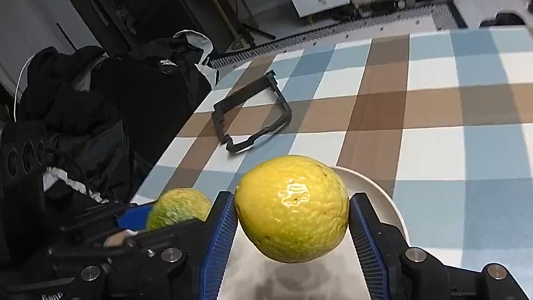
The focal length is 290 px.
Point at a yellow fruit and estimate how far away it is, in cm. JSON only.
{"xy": [290, 200], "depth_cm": 10.8}
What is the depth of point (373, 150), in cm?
29.9
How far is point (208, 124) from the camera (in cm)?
50.3
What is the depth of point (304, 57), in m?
0.531
